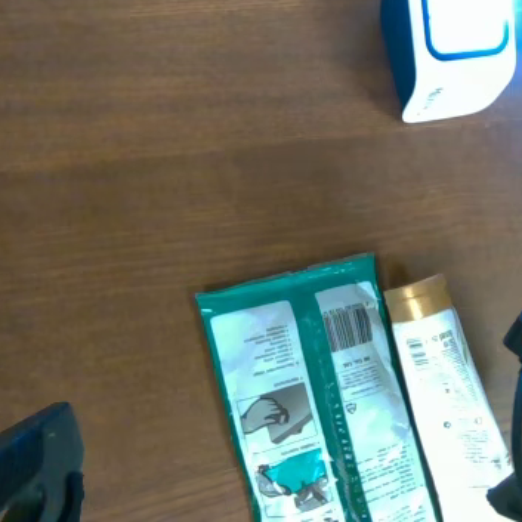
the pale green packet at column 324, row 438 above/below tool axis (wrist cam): Down by 201 millimeters.
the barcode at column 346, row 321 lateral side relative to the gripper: Right.
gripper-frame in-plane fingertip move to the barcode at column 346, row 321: Right by 19 millimeters, down by 137 millimeters.
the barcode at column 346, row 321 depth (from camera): 373 millimeters.
